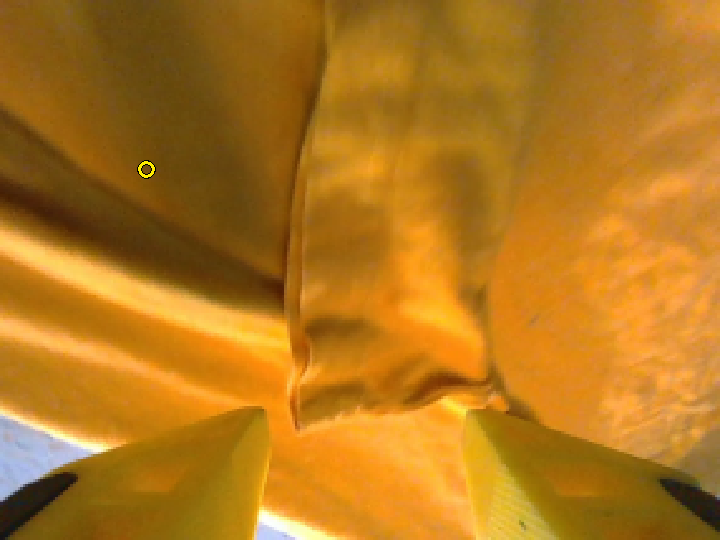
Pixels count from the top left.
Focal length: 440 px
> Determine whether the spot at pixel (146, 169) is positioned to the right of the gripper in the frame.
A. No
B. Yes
A
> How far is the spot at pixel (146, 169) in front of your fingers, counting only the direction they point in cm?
2.1 centimeters
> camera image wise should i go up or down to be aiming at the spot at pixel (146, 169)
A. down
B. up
B
